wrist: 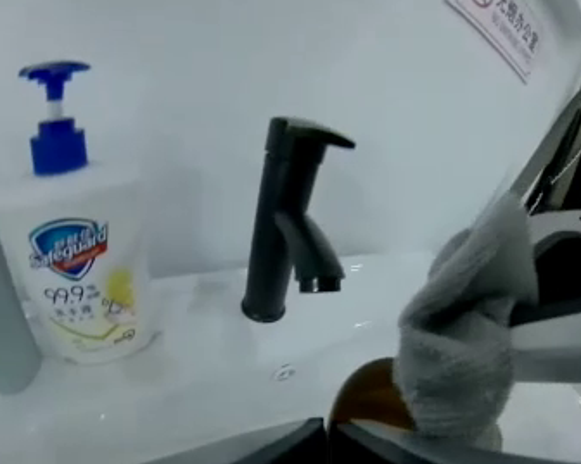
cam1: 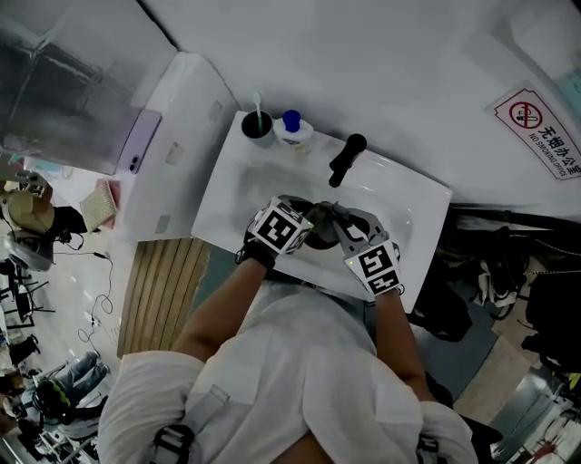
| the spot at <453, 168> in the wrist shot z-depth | 387 mm |
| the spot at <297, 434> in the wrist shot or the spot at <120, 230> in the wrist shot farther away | the spot at <120, 230> in the wrist shot |
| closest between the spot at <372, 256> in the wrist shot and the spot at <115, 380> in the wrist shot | the spot at <115, 380> in the wrist shot |
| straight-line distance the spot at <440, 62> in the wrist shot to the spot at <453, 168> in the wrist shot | 168 mm |
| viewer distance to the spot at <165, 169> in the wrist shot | 253 mm |
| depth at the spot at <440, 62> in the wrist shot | 297 mm |
